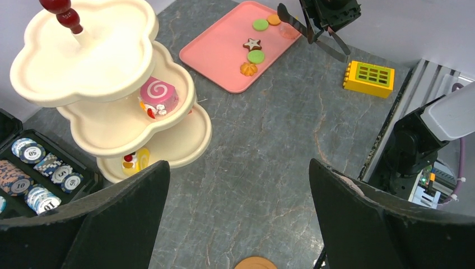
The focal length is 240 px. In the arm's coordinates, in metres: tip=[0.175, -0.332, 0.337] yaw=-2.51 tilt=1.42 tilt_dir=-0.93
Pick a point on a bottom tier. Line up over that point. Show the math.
Bottom tier: pixel (177, 145)
Going straight down, the gripper lands at: (250, 239)
Error right in the picture: about -0.151 m
Error up in the picture: about 0.188 m
Picture right, in the arm's axes = (cos(yaw), sin(yaw)) = (cos(-2.51), sin(-2.51)) = (-0.807, -0.590)
Picture up, in the arm's axes = (-sin(yaw), cos(yaw)) = (0.590, -0.807)
Move = error right * picture right + error up * picture up = -0.151 * (-0.807, -0.590) + 0.188 * (0.590, -0.807) = (0.233, -0.063) m
Target = tip + move = (0.175, -0.332) + (0.233, -0.063) = (0.408, -0.395) m
Distance to move = sqrt(0.233^2 + (-0.063)^2) = 0.241 m
Lined up to begin with (within 0.02 m)? 0.241 >= 0.02, so no
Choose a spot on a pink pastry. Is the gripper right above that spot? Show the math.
Pink pastry: pixel (159, 97)
Going straight down, the gripper lands at: (250, 239)
Error right in the picture: about -0.137 m
Error up in the picture: about 0.192 m
Picture right, in the arm's axes = (cos(yaw), sin(yaw)) = (cos(-2.51), sin(-2.51)) = (-0.807, -0.590)
Picture up, in the arm's axes = (-sin(yaw), cos(yaw)) = (0.590, -0.807)
Move = error right * picture right + error up * picture up = -0.137 * (-0.807, -0.590) + 0.192 * (0.590, -0.807) = (0.224, -0.074) m
Target = tip + move = (0.175, -0.332) + (0.224, -0.074) = (0.399, -0.406) m
Distance to move = sqrt(0.224^2 + (-0.074)^2) = 0.236 m
Lined up (within 0.02 m)? 0.236 >= 0.02, so no
